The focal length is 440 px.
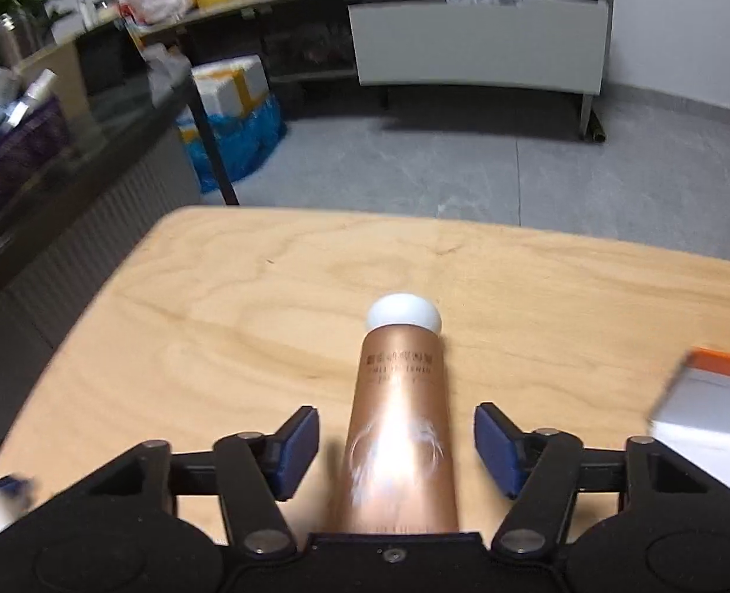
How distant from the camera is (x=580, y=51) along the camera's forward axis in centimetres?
79.5

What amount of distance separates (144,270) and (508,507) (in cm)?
26.6

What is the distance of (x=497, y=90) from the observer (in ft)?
4.229

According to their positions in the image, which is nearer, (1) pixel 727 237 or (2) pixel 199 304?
(2) pixel 199 304

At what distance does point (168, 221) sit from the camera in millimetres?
318

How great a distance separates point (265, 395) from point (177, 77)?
0.442 m

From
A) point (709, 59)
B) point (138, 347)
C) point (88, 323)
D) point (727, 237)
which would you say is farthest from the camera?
point (709, 59)

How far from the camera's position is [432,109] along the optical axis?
1.234m

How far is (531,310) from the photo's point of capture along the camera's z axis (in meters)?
0.208

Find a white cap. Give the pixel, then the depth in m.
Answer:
[403, 312], 0.177 m

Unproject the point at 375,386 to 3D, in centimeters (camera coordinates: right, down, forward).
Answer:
(0.4, 3.4, 16.2)

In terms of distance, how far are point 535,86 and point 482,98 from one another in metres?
0.385

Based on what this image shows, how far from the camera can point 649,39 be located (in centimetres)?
102.5

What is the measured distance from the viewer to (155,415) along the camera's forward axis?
7.72 inches

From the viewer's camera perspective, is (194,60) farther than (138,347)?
Yes

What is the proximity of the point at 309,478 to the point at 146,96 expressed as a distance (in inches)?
17.72

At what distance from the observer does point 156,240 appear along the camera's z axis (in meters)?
0.303

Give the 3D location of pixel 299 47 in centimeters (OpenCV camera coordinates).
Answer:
(-20.0, -71.9, 111.1)
